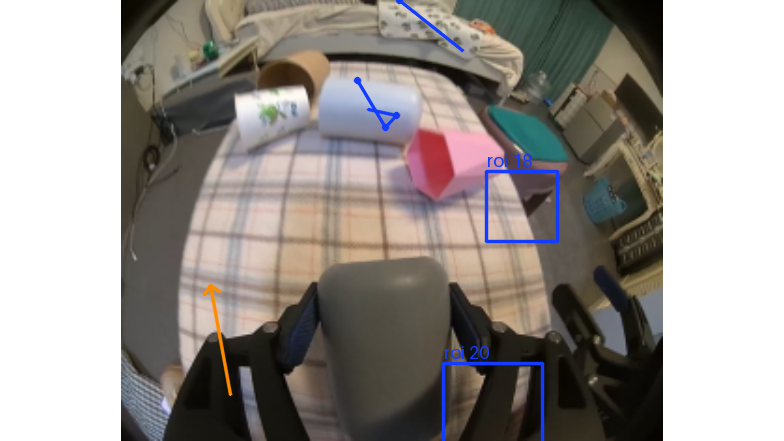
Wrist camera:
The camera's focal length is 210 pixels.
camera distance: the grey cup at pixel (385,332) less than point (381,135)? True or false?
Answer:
True.
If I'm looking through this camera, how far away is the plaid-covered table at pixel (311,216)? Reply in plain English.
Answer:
Roughly 7.0 inches.
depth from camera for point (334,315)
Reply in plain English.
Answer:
Maybe 3.3 inches.
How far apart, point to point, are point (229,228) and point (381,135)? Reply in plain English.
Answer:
The distance is about 7.1 inches.
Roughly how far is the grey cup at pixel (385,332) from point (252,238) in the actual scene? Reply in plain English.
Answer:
Straight line: 5.8 inches.
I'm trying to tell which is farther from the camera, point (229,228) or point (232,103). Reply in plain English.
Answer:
Point (232,103) is farther.
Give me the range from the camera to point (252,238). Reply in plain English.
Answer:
6.3 inches.
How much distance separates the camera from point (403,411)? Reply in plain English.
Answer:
It's about 2.7 inches away.
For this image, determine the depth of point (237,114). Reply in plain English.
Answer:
Looks like 5.6 inches.
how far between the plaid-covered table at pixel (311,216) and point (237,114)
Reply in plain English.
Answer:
Just about 5.3 inches.
